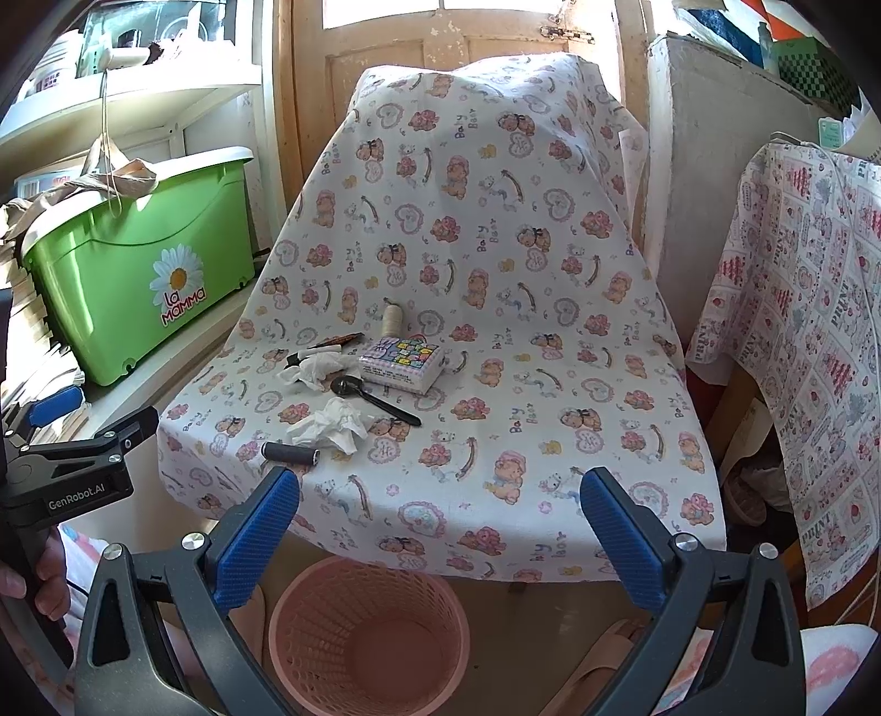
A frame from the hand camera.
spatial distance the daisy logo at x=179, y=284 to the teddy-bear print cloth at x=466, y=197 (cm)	45.1
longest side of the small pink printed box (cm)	7.8
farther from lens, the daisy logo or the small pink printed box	daisy logo
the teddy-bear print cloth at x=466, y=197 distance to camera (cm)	33.2
